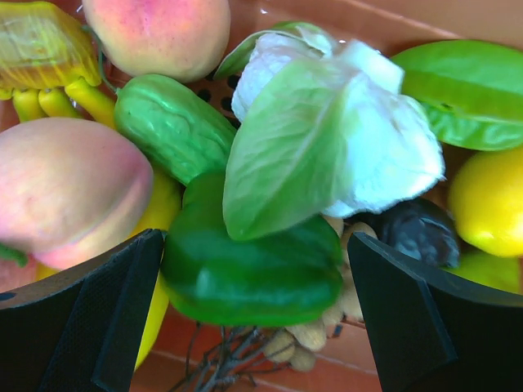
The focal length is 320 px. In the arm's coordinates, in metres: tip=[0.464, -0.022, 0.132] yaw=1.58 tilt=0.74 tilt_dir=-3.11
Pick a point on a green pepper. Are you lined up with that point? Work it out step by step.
Green pepper: pixel (279, 279)
Spot straight below the gripper: (255, 236)
Error right in the picture ≈ 0.010 m
Error up in the picture ≈ -0.014 m
Picture right, in the arm's axes = (cos(yaw), sin(yaw)) = (cos(1.58), sin(1.58)) = (-0.009, 1.000)
Picture up, in the arm's axes = (-sin(yaw), cos(yaw)) = (-1.000, -0.009)
Move = error right * picture right + error up * picture up = 0.010 * (-0.009, 1.000) + (-0.014) * (-1.000, -0.009) = (0.014, 0.010) m
Target = tip + move = (0.464, -0.022) + (0.014, 0.010) = (0.478, -0.012) m
Distance to move = sqrt(0.014^2 + 0.010^2) = 0.017 m
Lined up (within 0.02 m)? 0.017 < 0.02, so yes
